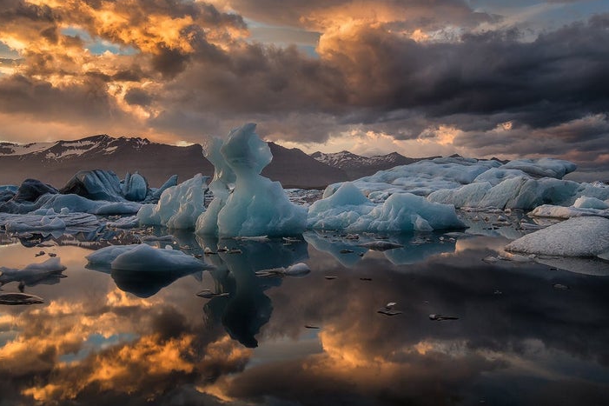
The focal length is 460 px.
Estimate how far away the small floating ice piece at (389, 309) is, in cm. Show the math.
Opposite edges: (377, 310), (397, 305)
Actual size ≈ 23.8 cm
Size in the image = √((397 − 377)² + (310 − 305)²) = 21 px
Depth = focal length × actual size ÷ size in the image = 460 × 23.8 ÷ 21 = 521.3 cm
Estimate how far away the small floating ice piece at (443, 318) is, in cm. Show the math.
Opposite edges: (428, 317), (459, 318)
Actual size ≈ 32.6 cm
Size in the image = √((459 − 428)² + (318 − 317)²) = 31 px
Depth = focal length × actual size ÷ size in the image = 460 × 32.6 ÷ 31 = 483.7 cm
